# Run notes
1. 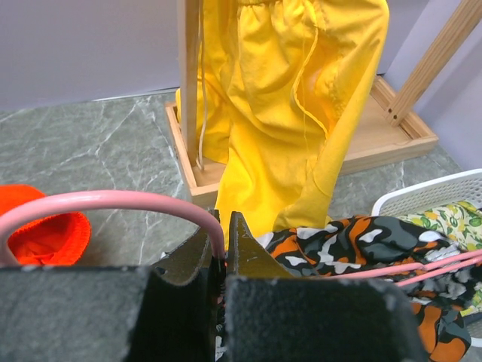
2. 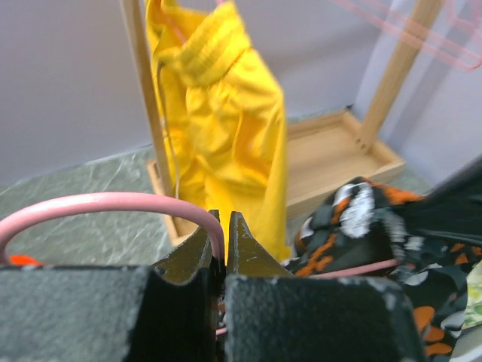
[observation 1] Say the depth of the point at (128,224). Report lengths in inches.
about 19.7 inches

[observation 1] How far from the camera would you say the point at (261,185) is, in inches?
about 20.3 inches

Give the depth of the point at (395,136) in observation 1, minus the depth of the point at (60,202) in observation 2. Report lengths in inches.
24.9 inches

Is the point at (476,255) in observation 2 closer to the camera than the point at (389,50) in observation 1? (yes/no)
yes

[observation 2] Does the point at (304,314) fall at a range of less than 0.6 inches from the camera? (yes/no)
no

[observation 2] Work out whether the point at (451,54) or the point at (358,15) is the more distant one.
the point at (358,15)

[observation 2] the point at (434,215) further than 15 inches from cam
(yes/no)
no

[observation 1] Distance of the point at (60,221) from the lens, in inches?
about 15.6 inches

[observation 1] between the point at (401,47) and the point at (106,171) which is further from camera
the point at (401,47)

